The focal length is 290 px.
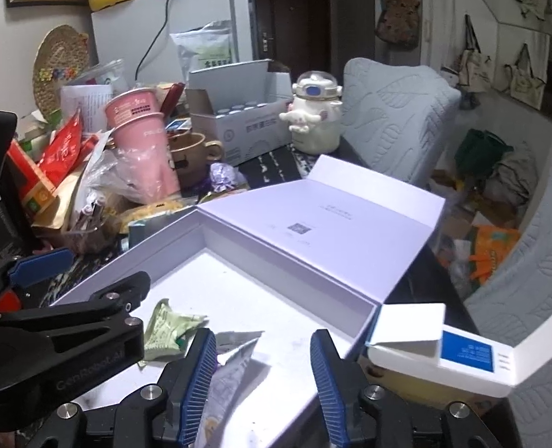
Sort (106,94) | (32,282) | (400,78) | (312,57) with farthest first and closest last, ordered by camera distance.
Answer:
(312,57) > (400,78) > (106,94) > (32,282)

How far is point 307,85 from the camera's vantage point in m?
0.48

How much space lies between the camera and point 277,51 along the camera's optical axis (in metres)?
3.16

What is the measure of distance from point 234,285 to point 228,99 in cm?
40.2

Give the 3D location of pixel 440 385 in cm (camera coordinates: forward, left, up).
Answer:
(14.6, -10.9, -10.1)

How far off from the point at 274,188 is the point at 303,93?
0.22m

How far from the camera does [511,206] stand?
132.7cm

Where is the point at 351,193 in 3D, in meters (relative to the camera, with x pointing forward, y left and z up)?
(0.432, -0.113, 0.047)

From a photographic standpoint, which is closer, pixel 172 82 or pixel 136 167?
pixel 136 167

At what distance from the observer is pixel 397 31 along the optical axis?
5.201ft

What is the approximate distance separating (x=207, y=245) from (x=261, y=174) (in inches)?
8.17

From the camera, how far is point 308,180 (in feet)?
1.55

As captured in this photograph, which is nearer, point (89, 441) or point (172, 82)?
point (89, 441)

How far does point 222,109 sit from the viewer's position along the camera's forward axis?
54.3 centimetres

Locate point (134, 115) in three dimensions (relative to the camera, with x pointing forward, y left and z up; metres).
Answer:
(0.351, 0.191, 0.156)

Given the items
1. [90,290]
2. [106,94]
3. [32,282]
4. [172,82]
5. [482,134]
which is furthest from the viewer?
[482,134]

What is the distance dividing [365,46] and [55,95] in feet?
9.75

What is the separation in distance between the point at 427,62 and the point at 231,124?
5.176ft

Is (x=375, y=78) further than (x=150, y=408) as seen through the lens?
Yes

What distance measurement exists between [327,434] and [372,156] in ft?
1.72

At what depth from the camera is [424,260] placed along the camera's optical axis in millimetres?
329

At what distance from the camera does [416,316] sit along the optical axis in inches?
6.41

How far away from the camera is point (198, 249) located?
33.6 centimetres
